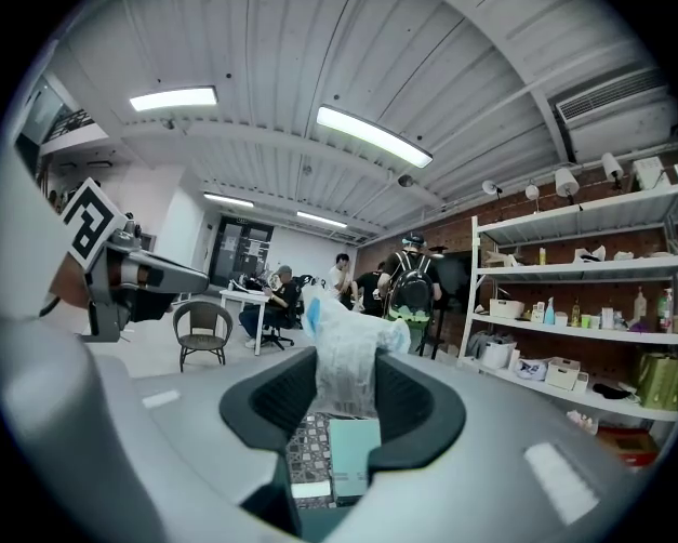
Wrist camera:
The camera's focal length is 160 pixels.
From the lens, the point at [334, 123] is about 1.14 m away.
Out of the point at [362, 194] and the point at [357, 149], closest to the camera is the point at [357, 149].
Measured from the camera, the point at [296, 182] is 2.81 m away.
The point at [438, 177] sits 1.96 m from the camera.
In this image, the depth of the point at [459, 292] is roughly 1.52 m.
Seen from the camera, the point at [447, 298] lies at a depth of 1.64 m.
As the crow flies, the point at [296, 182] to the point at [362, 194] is 1.27 m.
